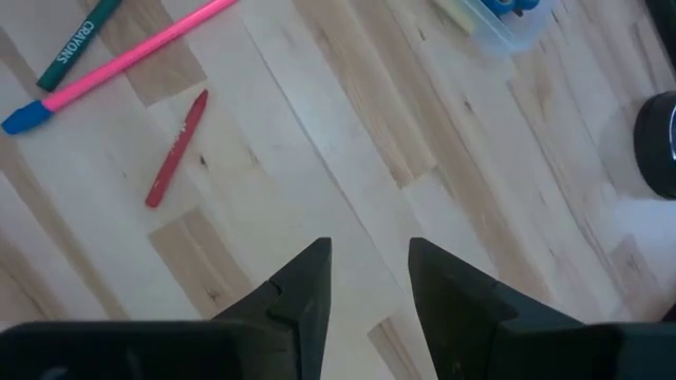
gripper move to the blue cap seen at (29, 116) (L/R, U/D, F/B) (millimeters): left 195, then up 27, then forward 109
